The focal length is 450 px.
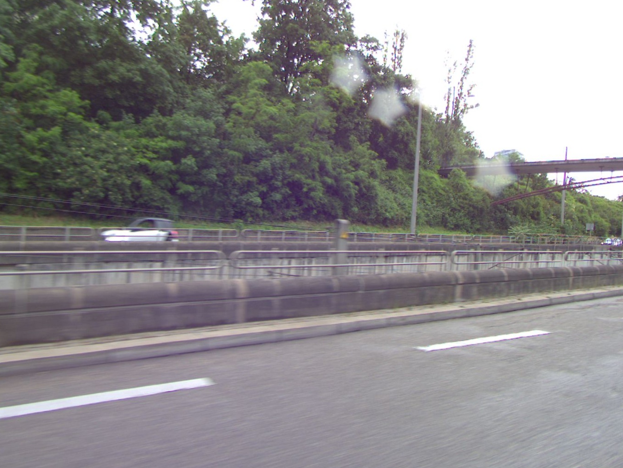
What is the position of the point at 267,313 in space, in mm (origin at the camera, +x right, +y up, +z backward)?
(-669, -1158, -6871)

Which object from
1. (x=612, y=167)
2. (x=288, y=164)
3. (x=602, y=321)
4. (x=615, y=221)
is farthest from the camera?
(x=615, y=221)

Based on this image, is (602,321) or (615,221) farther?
(615,221)

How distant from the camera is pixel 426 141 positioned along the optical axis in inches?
1924

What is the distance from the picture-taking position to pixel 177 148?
2535 cm

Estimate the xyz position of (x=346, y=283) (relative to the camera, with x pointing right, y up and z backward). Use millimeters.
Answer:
(598, -825, -7884)

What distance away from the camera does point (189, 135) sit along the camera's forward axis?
2521cm

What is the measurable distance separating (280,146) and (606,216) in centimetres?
7019

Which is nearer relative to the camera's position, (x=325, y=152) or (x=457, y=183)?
(x=325, y=152)

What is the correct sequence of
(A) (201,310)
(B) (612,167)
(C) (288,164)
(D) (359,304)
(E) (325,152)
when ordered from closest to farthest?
1. (A) (201,310)
2. (D) (359,304)
3. (C) (288,164)
4. (E) (325,152)
5. (B) (612,167)

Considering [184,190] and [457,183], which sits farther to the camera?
[457,183]

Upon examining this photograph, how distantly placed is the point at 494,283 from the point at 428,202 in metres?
31.7

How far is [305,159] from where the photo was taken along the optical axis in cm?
3189

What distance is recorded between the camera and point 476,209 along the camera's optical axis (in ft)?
145

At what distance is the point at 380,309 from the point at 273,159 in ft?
71.7

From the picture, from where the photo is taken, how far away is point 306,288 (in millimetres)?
7351

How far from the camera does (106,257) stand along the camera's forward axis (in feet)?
45.3

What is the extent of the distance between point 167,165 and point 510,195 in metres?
35.9

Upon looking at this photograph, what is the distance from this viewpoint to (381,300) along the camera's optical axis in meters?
8.38

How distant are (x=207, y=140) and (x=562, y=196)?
61842 mm

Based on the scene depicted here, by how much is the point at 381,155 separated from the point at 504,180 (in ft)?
55.4

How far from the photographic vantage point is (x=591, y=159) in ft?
130

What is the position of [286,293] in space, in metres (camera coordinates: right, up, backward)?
(-0.39, -0.89, -7.11)
